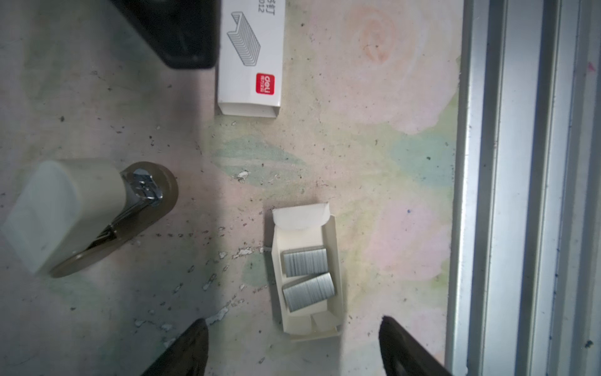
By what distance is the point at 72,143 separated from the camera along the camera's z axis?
0.114 metres

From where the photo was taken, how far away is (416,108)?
0.385 feet

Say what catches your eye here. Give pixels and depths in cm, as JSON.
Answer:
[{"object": "bench", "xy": [374, 163], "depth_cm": 11.9}, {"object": "stapler", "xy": [64, 212], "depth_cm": 7.2}, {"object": "staples", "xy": [305, 262], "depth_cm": 11.5}, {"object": "small white cardboard tray", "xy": [300, 237], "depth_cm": 11.9}]

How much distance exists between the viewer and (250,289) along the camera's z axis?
12.1 cm

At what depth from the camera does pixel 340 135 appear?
117 mm

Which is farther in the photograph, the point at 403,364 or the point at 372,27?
the point at 372,27

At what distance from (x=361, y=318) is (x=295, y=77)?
5.22 inches

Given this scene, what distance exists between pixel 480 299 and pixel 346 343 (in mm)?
84

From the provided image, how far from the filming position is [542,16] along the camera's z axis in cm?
11.6

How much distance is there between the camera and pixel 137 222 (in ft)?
0.359

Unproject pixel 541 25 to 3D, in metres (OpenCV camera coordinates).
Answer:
(0.136, -0.091, 0.116)

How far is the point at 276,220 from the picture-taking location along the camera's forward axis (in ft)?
0.344

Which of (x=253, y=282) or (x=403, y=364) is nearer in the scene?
(x=403, y=364)

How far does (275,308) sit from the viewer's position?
123mm

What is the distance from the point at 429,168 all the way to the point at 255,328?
13.2 cm

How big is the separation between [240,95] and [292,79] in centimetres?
3.3

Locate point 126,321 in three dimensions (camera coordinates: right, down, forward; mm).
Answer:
(-96, 62, 121)
